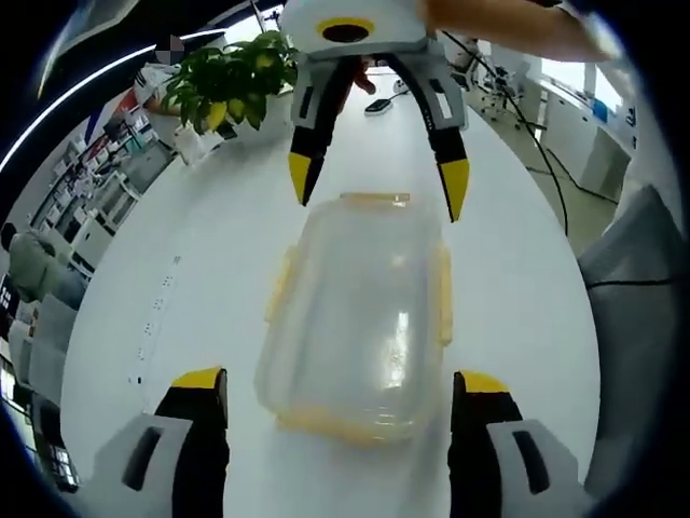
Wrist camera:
Q1. Estimate the distance from the camera to the surface at [157, 284]. Reply in plain English.
A1. I'd say 29.5 cm.

Q2. Could you work out the distance between the surface at [268, 114] and the surface at [157, 284]? Reply in plain English.
A2. Roughly 42.2 cm in a straight line.

Q3. How far apart, point to point, are the surface at [246, 422] and the surface at [404, 247]? Reply in plain English.
A3. That's roughly 24.1 cm.

Q4. From where this photo was taken, how far away is the surface at [483, 189]? Reply in plain English.
A4. The camera is 26.6 cm from the surface at [483, 189].

Q5. Identify the one closer to the camera: the surface at [485, 227] or the surface at [272, 157]. Reply in plain English.
A5. The surface at [485, 227], I think.

Q6. Which one is deeper in the image, the surface at [246, 422] or the surface at [404, 247]? Reply in plain English.
A6. The surface at [404, 247] is further away.

Q7. From the camera, how far is the surface at [268, 114]? Reply in plain English.
A7. 41.7 cm or so.

